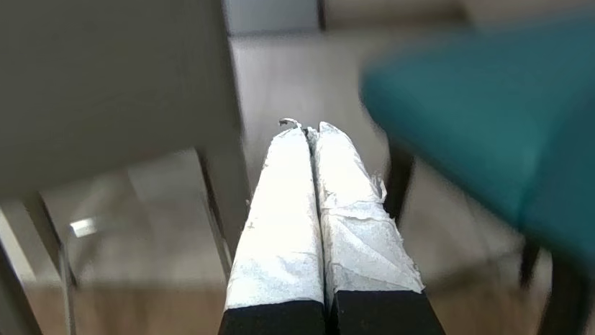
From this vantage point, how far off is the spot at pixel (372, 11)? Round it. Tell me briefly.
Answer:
In camera coordinates, the spot at pixel (372, 11) has a depth of 100 in.
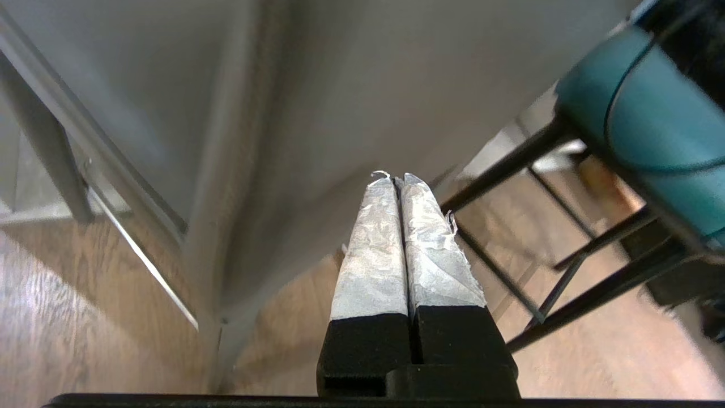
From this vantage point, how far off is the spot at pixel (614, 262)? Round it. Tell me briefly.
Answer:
In camera coordinates, the spot at pixel (614, 262) has a depth of 53 in.
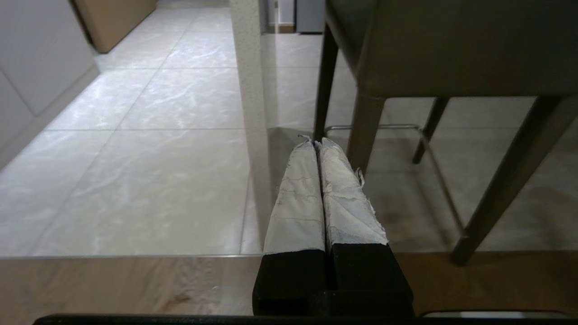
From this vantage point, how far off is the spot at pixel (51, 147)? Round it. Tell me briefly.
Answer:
In camera coordinates, the spot at pixel (51, 147) has a depth of 46 in.
